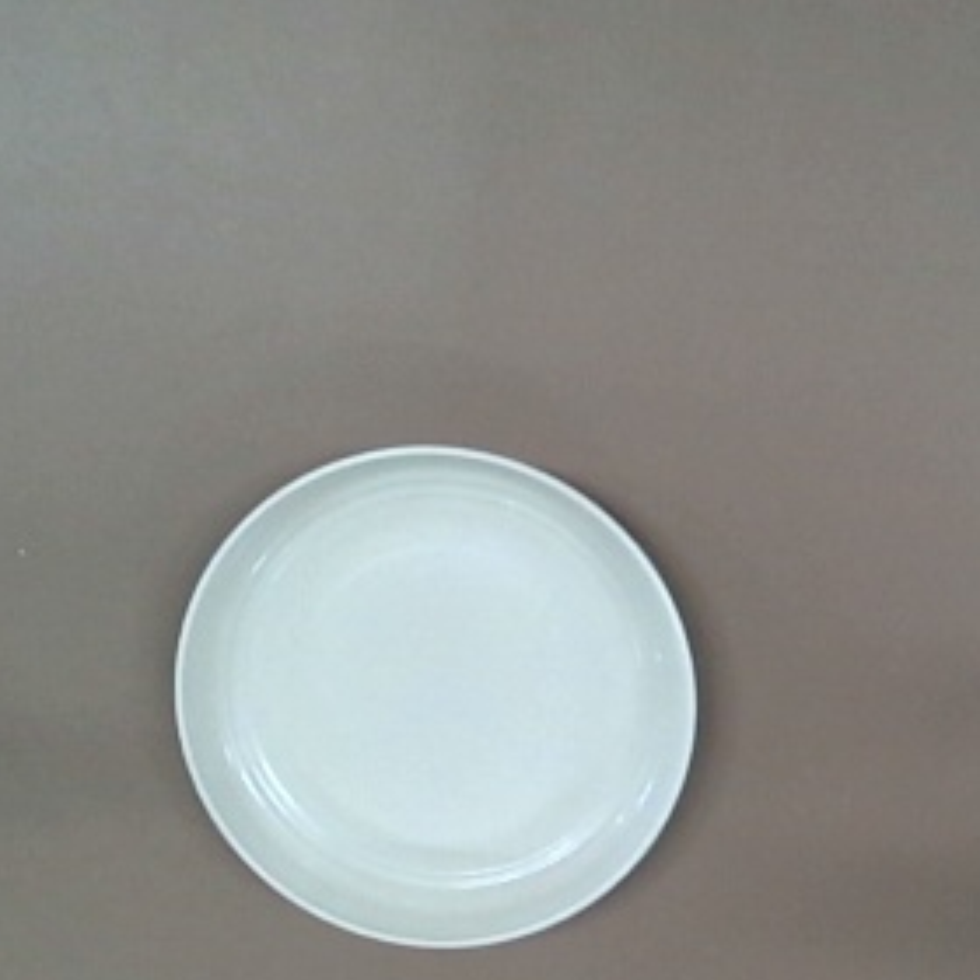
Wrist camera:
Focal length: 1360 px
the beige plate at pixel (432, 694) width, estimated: 20 cm.
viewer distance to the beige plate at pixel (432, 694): 54 cm.
